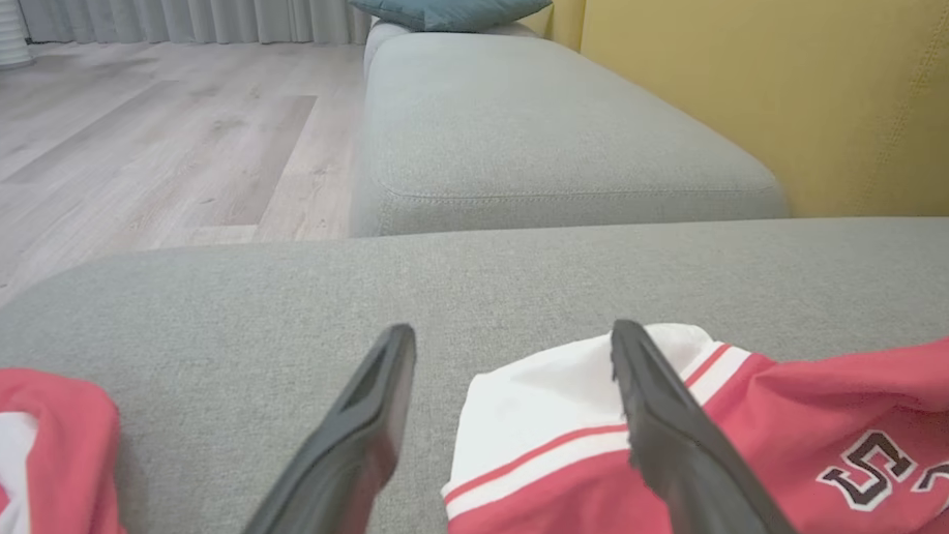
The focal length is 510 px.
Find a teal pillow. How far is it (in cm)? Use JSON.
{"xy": [456, 1], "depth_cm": 147.2}
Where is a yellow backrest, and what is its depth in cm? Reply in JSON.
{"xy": [876, 32], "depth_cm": 57.3}
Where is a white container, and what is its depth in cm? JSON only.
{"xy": [1, 53], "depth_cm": 227.2}
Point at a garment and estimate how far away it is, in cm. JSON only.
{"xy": [903, 444], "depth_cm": 20.9}
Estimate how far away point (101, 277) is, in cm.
34.2
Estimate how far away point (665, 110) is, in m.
0.86
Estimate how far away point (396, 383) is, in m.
0.09
